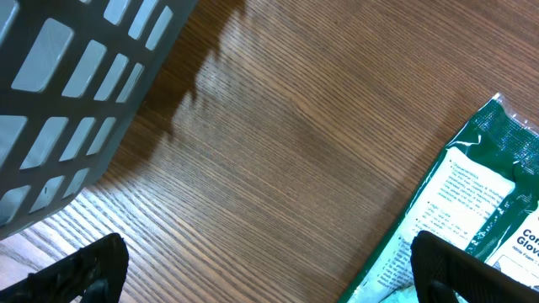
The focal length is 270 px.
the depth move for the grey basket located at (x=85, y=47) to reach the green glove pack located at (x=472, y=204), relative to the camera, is farther
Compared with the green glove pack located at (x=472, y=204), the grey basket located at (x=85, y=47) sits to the left in the photo.
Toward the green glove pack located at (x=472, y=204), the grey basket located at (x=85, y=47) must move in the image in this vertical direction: down.
